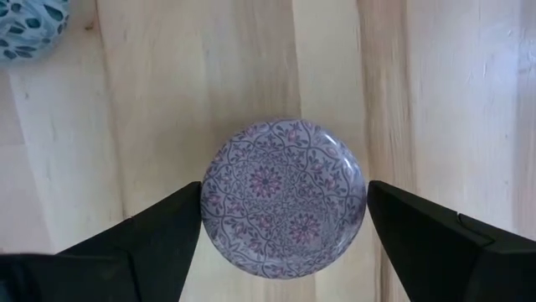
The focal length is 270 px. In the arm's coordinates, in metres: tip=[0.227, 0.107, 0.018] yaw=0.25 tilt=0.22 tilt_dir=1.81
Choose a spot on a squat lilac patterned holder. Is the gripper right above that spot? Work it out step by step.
Squat lilac patterned holder: at (283, 197)
Spot straight below the gripper: (293, 197)
Gap right in the picture ≈ -0.004 m
Gap up in the picture ≈ 0.003 m
Picture right, in the arm's axes = (cos(yaw), sin(yaw)) = (cos(0.25), sin(0.25)) = (0.969, 0.247)
Picture up, in the arm's axes = (-sin(yaw), cos(yaw)) = (-0.247, 0.969)
Move = gap right · picture right + gap up · picture up = -0.004 · (0.969, 0.247) + 0.003 · (-0.247, 0.969) = (-0.005, 0.002) m
New position = tip + move = (0.227, 0.107) + (-0.005, 0.002) = (0.222, 0.109) m
Distance to move = √((-0.005)² + 0.002²) = 0.005 m
Lined up (within 0.02 m)? 0.005 < 0.02, so yes
